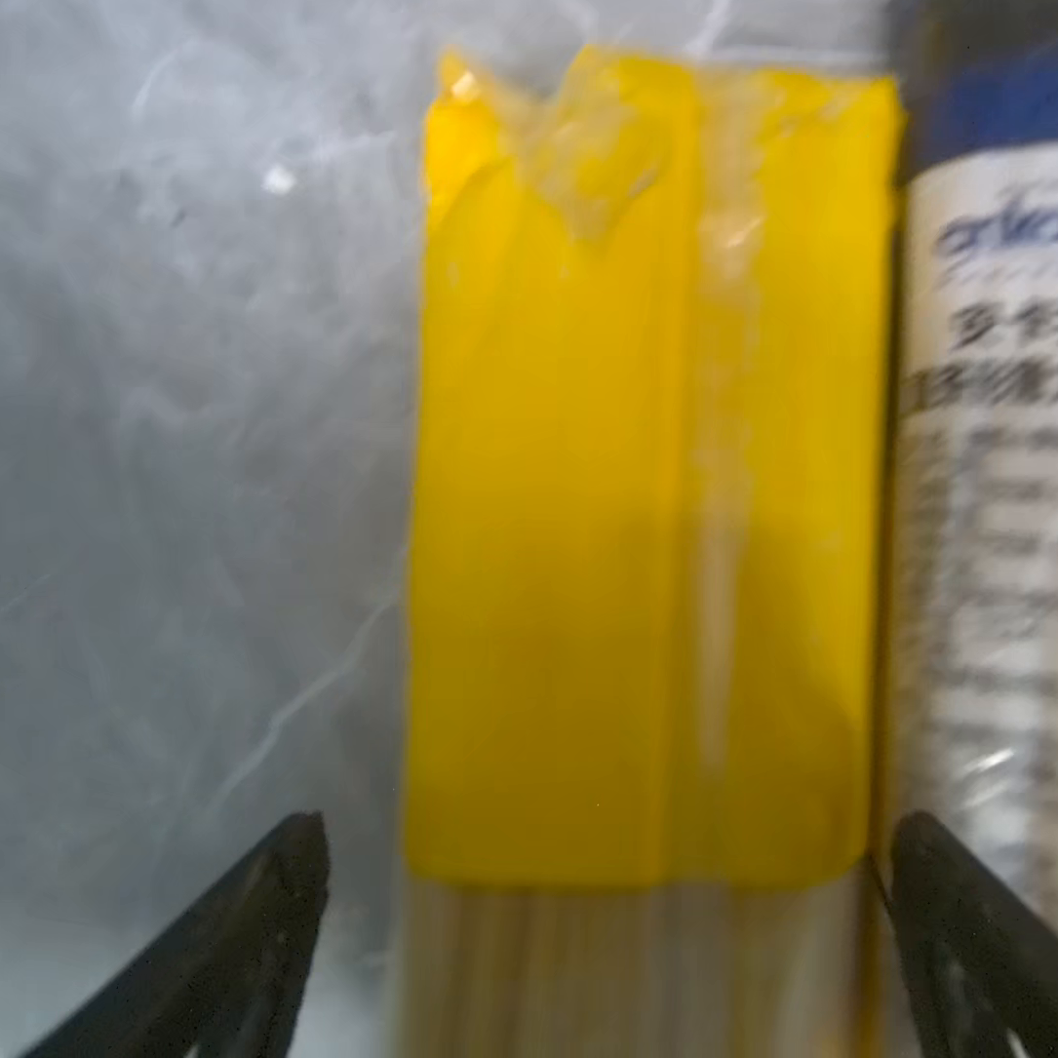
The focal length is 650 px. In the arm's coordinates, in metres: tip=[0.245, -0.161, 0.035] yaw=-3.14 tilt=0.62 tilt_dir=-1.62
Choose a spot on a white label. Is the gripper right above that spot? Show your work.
White label: pixel (1031, 653)
Spot straight below the gripper: (607, 858)
Error right in the picture ~ 0.064 m
Error up in the picture ~ 0.027 m
Picture right, in the arm's axes = (cos(yaw), sin(yaw)) = (cos(-3.14), sin(-3.14)) = (-1.000, -0.002)
Picture up, in the arm's axes = (-sin(yaw), cos(yaw)) = (0.002, -1.000)
Move = error right * picture right + error up * picture up = 0.064 * (-1.000, -0.002) + 0.027 * (0.002, -1.000) = (-0.064, -0.027) m
Target = tip + move = (0.245, -0.161) + (-0.064, -0.027) = (0.181, -0.188) m
Distance to move = sqrt((-0.064)**2 + (-0.027)**2) = 0.069 m
Lined up (within 0.02 m)? 0.069 >= 0.02, so no
